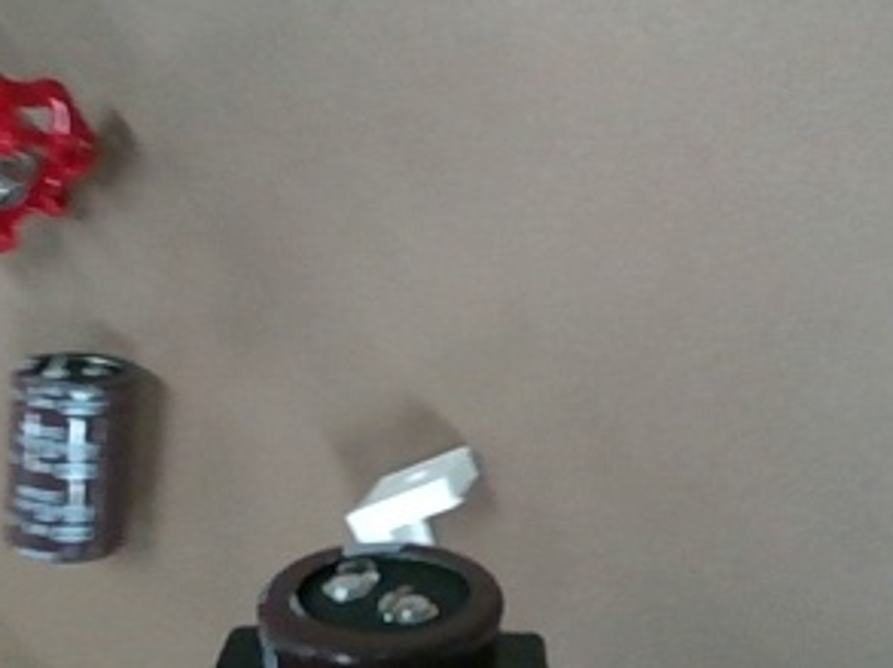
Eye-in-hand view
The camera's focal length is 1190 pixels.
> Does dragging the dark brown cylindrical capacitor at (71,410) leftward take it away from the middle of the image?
yes
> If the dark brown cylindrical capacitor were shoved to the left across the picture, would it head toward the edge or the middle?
the edge
